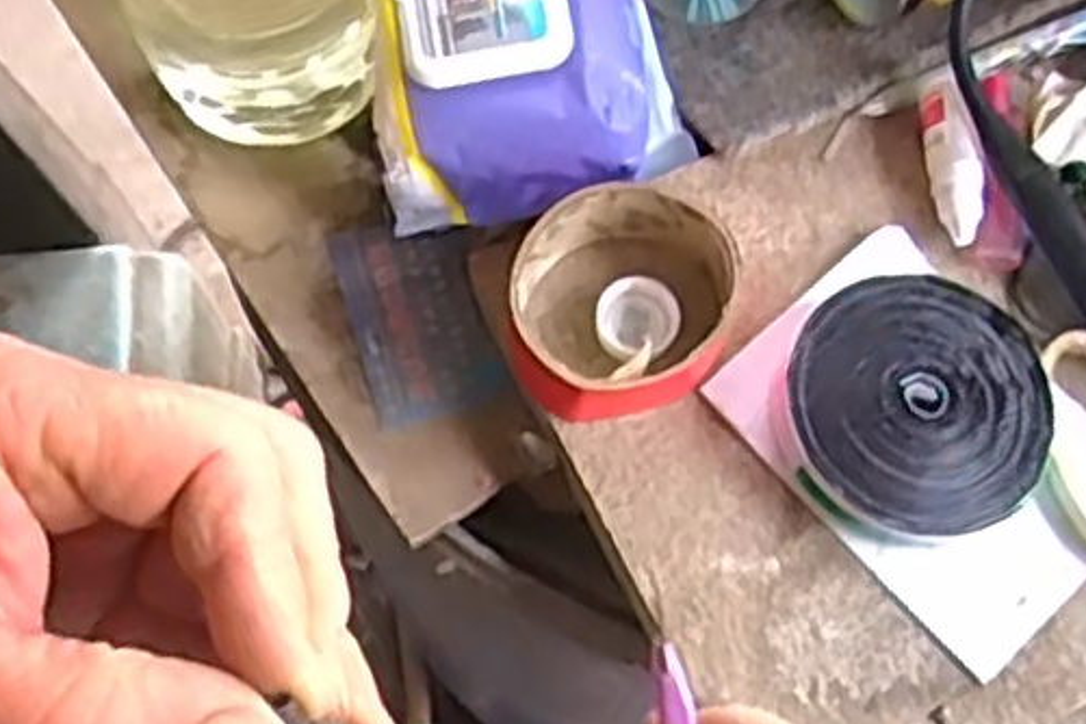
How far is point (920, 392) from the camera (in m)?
0.470
